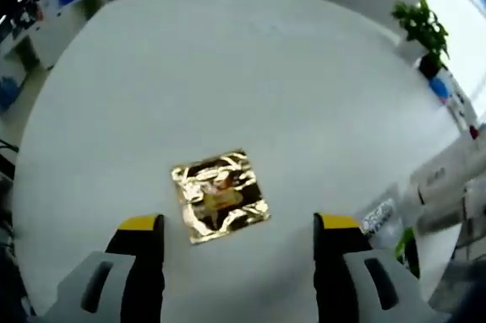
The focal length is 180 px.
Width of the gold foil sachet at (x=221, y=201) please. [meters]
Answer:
0.063 meters
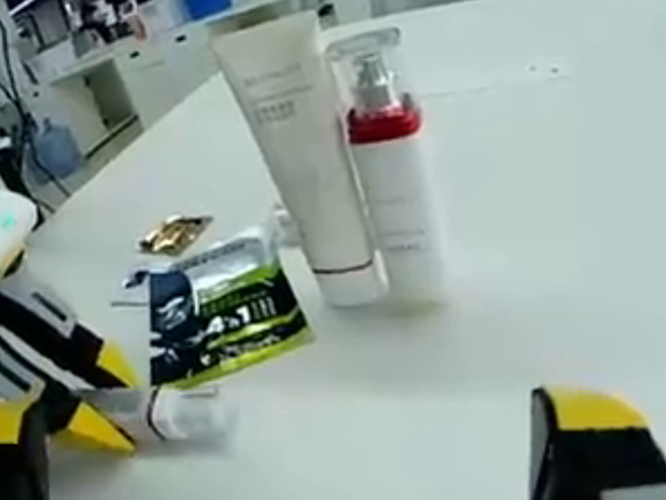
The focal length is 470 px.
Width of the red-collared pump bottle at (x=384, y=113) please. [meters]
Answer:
0.038 meters
